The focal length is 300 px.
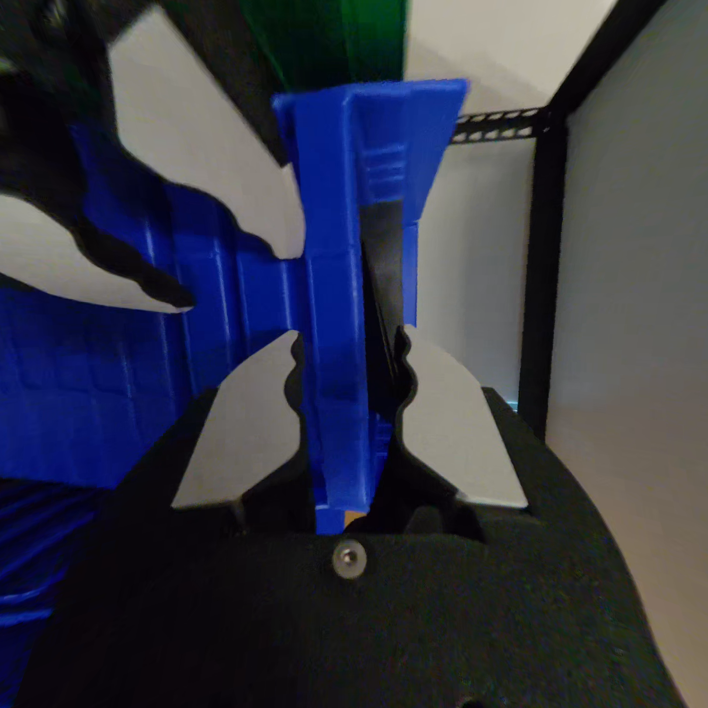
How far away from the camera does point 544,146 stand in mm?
568

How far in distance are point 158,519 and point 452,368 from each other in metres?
0.088

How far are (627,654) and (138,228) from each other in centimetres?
21.3

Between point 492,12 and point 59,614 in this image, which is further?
point 492,12

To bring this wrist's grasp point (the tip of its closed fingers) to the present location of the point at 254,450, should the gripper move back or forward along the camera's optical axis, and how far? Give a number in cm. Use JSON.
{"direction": "back", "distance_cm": 7.1}

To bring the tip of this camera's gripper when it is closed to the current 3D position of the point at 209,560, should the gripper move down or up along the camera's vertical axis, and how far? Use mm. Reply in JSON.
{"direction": "down", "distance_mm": 44}

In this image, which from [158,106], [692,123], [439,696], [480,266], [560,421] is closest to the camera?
[439,696]

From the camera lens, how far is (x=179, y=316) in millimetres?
166

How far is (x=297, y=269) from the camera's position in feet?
0.478

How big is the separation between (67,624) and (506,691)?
64 millimetres

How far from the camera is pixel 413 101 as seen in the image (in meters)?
0.129

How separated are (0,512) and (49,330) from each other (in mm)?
114

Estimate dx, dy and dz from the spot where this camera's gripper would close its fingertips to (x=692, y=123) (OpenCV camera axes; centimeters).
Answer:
(36.4, -23.7, 17.4)

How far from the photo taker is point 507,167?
1.952 feet

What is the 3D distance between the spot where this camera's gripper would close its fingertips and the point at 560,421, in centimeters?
59.5

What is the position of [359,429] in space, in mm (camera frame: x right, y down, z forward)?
(3, 36, 140)

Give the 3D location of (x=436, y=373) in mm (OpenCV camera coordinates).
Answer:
(27, 6, 97)

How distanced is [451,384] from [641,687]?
0.211ft

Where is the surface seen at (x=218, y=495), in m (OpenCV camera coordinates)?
(-0.029, 0.030, 0.064)

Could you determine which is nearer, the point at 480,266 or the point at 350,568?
the point at 350,568

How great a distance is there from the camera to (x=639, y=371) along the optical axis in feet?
1.263

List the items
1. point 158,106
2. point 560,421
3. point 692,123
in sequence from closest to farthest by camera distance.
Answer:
point 158,106, point 692,123, point 560,421

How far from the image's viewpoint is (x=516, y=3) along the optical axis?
58.4cm

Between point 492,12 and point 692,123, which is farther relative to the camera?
point 492,12

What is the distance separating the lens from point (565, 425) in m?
0.550

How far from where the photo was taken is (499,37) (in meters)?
0.593

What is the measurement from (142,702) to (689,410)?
1.556 feet
